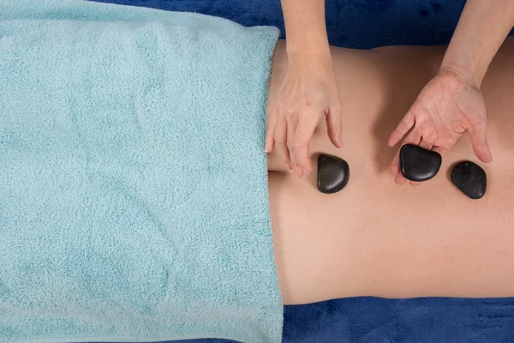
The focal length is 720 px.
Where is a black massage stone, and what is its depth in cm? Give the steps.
Position in the image: (419, 163)
Endpoints: (400, 157), (439, 169)
Apparent size = √((439 − 400)² + (169 − 157)²) = 41 px
True size ≈ 5.8 cm
Depth = focal length × true size / apparent size = 720 × 5.8 / 41 = 101.9 cm
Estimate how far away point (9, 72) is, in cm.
106.1
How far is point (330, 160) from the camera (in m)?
1.055
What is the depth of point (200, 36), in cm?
109.9
